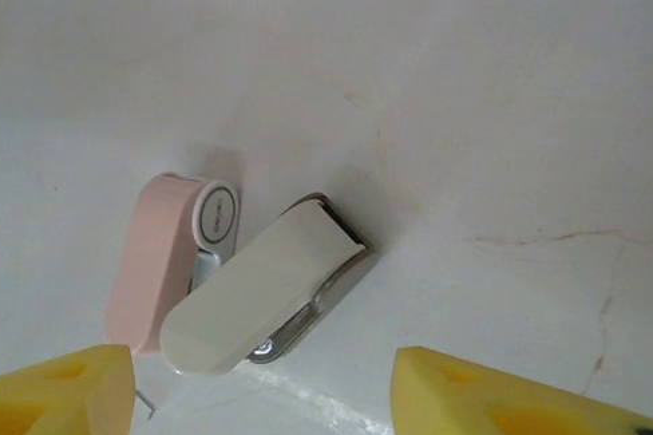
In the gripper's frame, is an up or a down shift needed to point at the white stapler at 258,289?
down
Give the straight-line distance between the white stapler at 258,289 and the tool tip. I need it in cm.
5.7
